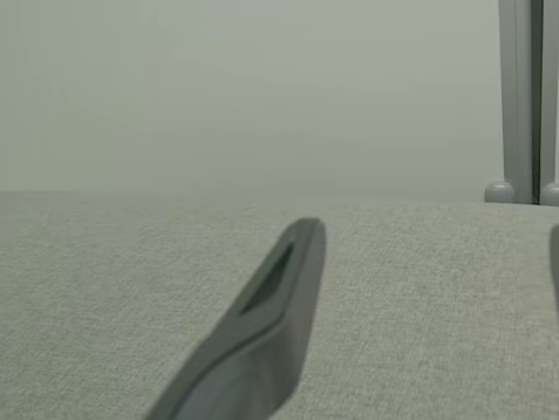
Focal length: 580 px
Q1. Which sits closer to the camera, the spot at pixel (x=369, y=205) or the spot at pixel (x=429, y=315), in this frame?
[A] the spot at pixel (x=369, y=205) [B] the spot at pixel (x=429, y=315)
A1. [B] the spot at pixel (x=429, y=315)

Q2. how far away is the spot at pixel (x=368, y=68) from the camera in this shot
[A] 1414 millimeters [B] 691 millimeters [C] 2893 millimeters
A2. [B] 691 millimeters

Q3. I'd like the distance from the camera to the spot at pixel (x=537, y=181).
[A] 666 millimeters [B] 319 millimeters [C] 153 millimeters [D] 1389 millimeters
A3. [A] 666 millimeters

